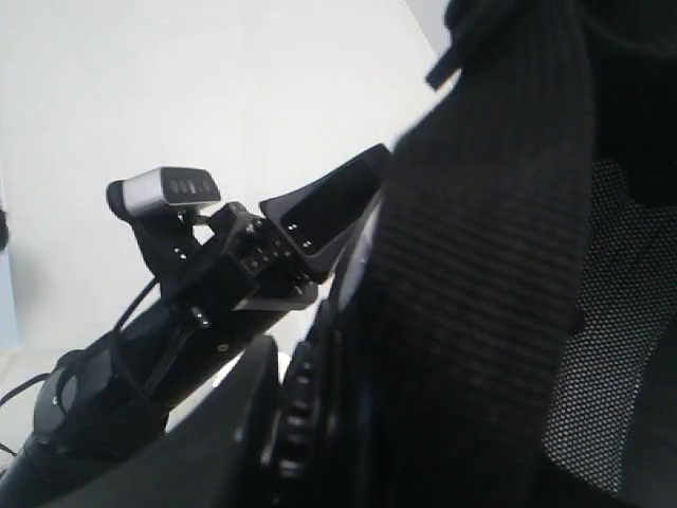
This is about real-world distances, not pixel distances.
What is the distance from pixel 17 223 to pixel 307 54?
0.539m

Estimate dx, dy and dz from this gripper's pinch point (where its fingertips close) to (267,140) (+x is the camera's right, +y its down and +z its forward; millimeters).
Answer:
(-117, -186, 758)

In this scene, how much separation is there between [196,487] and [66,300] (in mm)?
856

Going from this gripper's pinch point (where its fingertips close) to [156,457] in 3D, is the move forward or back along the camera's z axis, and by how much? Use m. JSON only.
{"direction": "back", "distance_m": 0.050}

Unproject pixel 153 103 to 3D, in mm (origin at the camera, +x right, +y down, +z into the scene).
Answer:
(-300, -211, 860)

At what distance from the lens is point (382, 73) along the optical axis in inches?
36.33

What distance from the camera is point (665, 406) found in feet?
0.611

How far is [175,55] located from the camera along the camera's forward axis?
87.4 cm

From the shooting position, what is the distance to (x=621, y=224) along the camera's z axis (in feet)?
0.644

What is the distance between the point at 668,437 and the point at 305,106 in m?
0.785

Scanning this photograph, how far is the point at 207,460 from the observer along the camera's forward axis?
69 mm

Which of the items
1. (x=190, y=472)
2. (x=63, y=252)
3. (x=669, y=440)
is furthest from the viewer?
(x=63, y=252)

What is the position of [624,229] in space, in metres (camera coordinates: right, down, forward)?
(0.107, -0.001, 0.196)

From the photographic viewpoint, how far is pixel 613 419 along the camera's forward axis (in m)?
0.189

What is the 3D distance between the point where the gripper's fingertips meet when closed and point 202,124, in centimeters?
80.6

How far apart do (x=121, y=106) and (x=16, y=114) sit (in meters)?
0.159

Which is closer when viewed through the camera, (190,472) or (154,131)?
(190,472)

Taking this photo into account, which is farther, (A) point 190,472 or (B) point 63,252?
(B) point 63,252

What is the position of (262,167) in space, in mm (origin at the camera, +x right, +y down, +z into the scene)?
(-124, -108, 872)

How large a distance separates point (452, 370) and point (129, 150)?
867mm

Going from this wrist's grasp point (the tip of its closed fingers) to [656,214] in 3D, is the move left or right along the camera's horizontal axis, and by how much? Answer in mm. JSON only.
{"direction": "right", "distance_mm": 117}

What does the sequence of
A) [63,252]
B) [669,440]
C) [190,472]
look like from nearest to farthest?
[190,472]
[669,440]
[63,252]

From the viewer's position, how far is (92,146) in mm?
840

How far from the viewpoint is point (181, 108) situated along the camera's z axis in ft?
2.836

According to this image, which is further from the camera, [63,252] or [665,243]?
[63,252]

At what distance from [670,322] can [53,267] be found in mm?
839

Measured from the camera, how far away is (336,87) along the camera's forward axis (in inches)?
35.67
